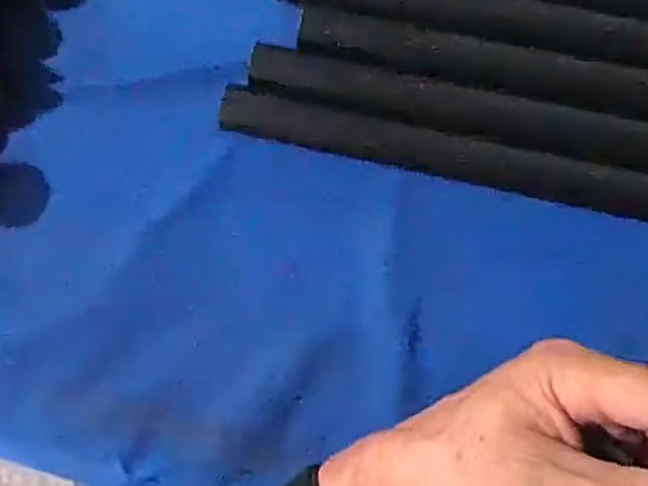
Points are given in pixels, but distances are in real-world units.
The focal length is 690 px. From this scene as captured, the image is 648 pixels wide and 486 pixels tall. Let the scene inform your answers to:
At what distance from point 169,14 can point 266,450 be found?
23.4cm

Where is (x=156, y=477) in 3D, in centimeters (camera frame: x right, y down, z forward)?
(-8.3, 11.5, 34.8)

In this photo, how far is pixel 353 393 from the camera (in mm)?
349

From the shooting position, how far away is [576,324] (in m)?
0.345

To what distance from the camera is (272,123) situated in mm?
356

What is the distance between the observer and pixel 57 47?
370 millimetres

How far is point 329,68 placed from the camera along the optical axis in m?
0.351

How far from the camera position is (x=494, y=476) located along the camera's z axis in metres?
0.243

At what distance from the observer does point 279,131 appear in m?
0.357

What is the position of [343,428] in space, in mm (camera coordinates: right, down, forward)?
(10, 90, 347)

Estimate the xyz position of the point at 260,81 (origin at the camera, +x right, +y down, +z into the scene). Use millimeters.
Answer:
(-33, -85, 350)

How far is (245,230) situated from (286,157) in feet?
0.146

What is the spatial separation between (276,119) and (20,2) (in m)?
0.154

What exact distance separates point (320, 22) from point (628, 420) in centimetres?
23.1

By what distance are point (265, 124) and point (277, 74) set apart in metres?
0.027

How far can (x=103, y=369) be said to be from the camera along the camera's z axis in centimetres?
36.3

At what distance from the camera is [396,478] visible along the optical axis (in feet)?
0.891

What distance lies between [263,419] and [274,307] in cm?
5.5
